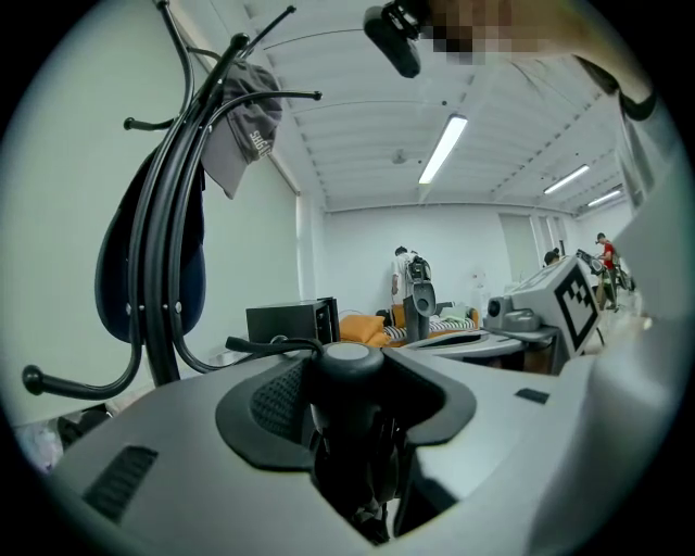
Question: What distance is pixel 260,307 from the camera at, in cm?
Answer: 71.5 centimetres.

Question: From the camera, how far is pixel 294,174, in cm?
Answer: 189.9 centimetres.

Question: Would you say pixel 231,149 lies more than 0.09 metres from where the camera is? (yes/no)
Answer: Yes.

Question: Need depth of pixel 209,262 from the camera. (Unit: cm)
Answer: 76.4 centimetres.

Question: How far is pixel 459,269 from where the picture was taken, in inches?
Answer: 113.1 inches.

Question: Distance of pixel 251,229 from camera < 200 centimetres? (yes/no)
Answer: Yes.

